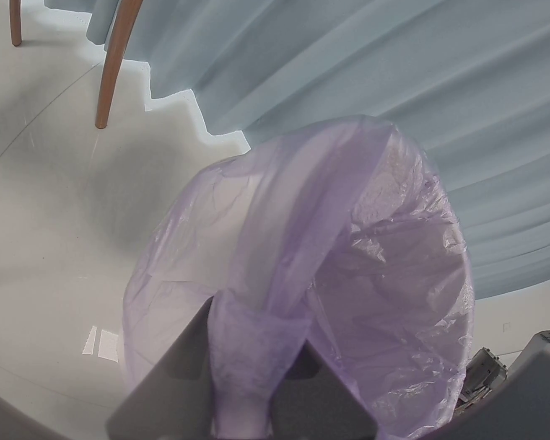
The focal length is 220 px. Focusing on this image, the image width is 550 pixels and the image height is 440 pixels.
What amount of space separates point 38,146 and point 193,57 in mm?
393

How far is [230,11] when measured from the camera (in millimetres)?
286

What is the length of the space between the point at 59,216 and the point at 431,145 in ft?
2.751

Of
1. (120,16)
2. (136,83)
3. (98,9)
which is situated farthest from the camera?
(136,83)

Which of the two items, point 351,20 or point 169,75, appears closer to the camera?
point 351,20

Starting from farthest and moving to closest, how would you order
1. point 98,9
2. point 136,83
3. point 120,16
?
point 136,83
point 98,9
point 120,16

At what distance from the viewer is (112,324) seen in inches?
13.01

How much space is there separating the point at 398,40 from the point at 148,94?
61.7cm

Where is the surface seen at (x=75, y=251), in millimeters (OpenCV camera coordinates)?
(-363, 75, 300)

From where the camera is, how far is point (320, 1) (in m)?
0.262

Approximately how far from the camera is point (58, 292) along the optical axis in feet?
0.868

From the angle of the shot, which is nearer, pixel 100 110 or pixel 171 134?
pixel 100 110

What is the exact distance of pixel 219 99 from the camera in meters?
0.472

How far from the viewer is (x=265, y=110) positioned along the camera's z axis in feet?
1.655

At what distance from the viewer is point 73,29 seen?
0.890ft

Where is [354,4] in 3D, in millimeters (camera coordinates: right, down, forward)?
(151, -343, 245)

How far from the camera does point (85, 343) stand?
0.283m

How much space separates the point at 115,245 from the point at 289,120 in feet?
1.684

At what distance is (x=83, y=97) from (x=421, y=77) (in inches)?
29.33

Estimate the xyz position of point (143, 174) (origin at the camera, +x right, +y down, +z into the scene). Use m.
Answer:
(-0.297, -0.099, 0.428)

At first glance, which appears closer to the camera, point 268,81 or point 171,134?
point 268,81

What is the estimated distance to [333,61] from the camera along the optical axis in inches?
14.53

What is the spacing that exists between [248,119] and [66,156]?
451mm
